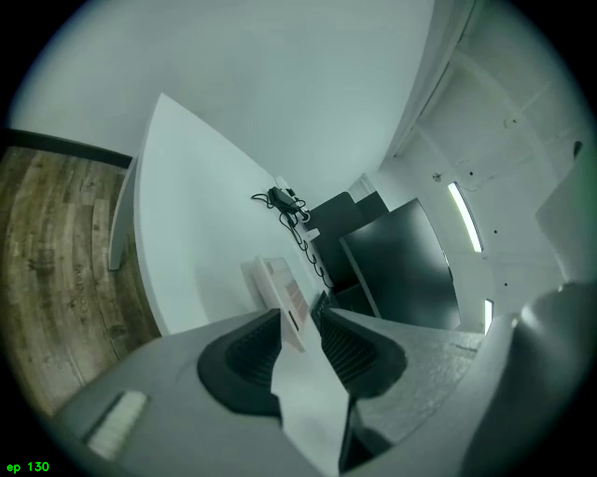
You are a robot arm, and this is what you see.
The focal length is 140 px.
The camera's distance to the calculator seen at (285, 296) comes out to 0.175 meters.
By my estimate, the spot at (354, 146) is 1.498 meters from the camera.
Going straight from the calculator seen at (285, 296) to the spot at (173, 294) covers 0.126 meters.
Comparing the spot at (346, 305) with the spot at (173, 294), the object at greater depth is the spot at (346, 305).
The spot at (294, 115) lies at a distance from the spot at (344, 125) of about 0.578 meters.
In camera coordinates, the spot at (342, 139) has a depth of 1.278 meters.
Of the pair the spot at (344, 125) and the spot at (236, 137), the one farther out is the spot at (344, 125).
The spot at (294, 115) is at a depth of 0.826 meters.
